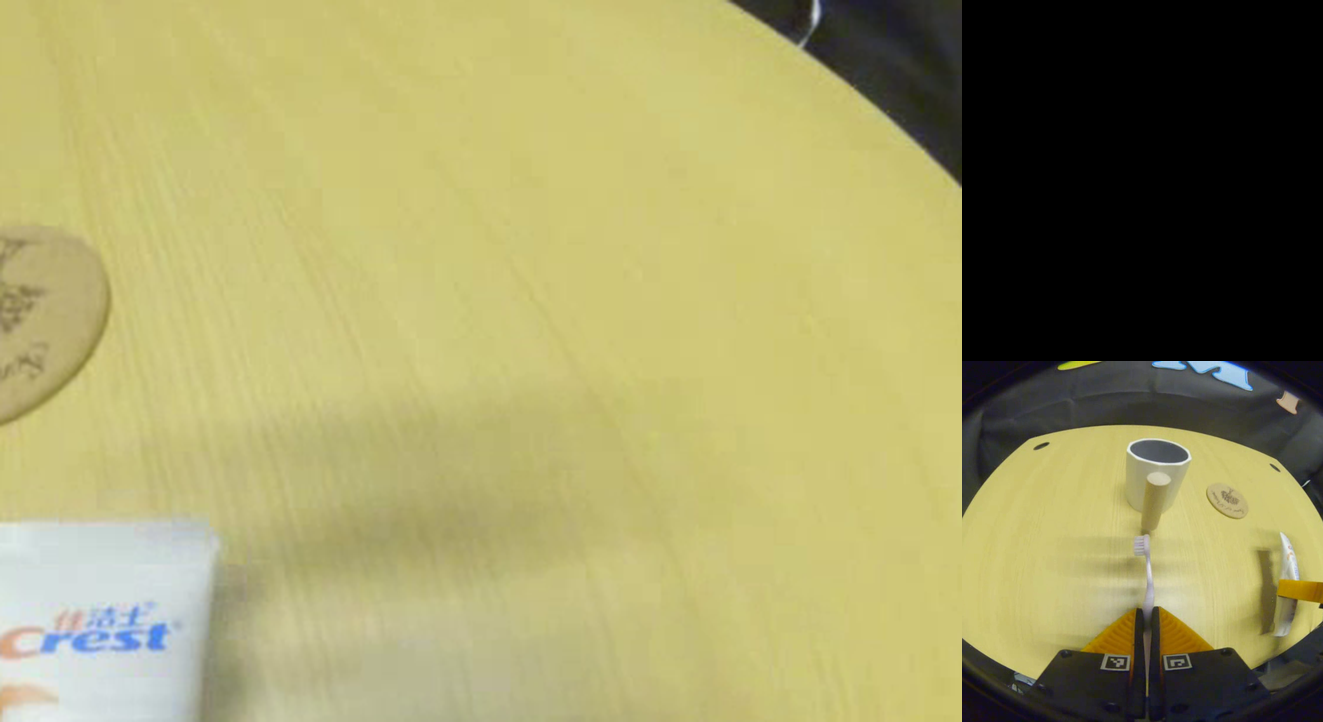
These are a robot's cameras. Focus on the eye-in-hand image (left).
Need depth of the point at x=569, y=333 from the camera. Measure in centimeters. 20.9 cm
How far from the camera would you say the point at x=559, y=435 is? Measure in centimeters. 18.7 cm
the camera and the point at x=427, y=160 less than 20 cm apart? no
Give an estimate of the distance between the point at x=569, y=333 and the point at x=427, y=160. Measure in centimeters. 8.3 cm
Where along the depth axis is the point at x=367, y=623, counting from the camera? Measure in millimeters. 148 mm
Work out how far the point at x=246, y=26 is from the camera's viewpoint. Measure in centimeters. 30.3 cm
